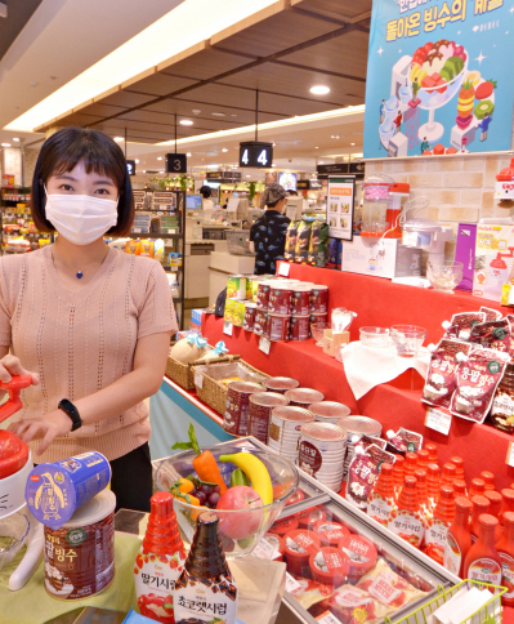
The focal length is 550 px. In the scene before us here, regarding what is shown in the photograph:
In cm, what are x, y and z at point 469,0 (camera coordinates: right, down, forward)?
(106, -154, 272)

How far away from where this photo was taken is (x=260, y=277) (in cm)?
357

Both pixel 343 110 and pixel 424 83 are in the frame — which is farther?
pixel 343 110

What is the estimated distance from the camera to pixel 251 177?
24.0m

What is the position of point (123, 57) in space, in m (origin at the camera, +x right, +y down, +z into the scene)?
(-1.77, -3.38, 7.52)

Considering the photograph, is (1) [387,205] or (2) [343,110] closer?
(1) [387,205]

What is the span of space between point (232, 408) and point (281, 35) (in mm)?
3461

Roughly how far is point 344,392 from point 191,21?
4.76 metres

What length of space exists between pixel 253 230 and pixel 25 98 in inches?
248

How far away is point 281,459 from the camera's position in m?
1.51

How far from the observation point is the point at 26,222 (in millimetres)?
17604

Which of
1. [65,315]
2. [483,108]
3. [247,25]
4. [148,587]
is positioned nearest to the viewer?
[148,587]

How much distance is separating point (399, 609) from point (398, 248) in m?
1.82

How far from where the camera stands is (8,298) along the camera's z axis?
5.42 feet

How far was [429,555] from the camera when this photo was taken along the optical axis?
5.75 ft

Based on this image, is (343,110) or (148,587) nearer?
(148,587)

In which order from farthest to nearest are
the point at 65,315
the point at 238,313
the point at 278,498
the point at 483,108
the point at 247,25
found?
the point at 247,25
the point at 238,313
the point at 483,108
the point at 65,315
the point at 278,498

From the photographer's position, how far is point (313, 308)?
10.2ft

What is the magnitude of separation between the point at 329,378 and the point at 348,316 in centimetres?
37

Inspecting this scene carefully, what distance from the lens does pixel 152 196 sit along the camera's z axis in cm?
766

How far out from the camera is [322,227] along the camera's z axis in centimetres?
329

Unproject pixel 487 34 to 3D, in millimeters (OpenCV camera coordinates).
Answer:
(1117, -1340, 2643)

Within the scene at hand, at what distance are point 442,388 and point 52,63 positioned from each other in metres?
7.19
